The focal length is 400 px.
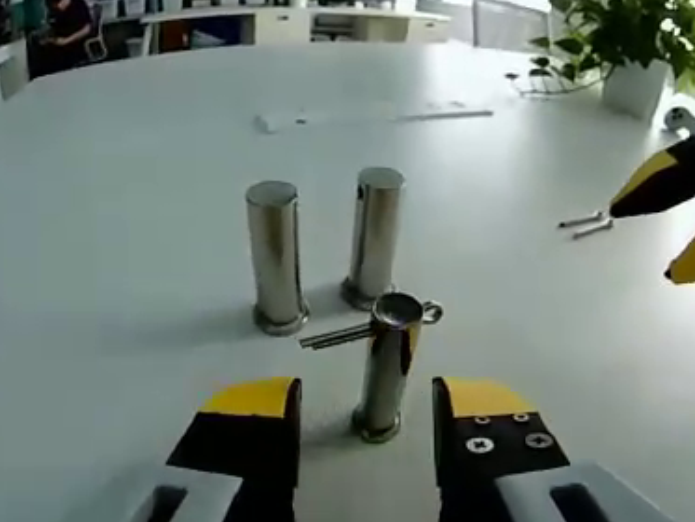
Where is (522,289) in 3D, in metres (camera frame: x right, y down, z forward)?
(0.096, 0.018, 0.202)

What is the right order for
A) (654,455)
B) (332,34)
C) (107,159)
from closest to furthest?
(654,455) < (107,159) < (332,34)

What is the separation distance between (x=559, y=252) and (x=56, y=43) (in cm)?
412.9

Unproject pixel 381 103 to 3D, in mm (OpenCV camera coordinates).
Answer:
(41, -192, 456)

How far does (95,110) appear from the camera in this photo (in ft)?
1.36

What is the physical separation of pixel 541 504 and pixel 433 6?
4539 millimetres

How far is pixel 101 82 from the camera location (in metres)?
0.54

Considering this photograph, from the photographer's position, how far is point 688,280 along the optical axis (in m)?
0.11

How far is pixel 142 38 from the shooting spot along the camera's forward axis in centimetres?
363.3

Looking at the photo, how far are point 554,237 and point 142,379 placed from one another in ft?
0.83

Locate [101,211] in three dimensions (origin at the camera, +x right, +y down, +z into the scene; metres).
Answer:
(-0.173, -0.029, 0.237)

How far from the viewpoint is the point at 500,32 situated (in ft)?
4.49

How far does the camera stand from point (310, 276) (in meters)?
0.20

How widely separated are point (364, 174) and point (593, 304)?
0.15 meters

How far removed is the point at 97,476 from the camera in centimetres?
10.8

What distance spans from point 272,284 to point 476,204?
0.17m

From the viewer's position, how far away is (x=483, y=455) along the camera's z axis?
0.08 m

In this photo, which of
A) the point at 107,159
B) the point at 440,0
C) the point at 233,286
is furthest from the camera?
the point at 440,0

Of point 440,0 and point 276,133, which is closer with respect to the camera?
point 276,133

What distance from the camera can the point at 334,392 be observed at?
15.1cm

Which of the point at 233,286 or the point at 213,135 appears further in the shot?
the point at 213,135

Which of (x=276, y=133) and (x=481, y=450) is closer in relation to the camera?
(x=481, y=450)

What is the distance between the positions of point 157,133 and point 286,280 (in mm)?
288
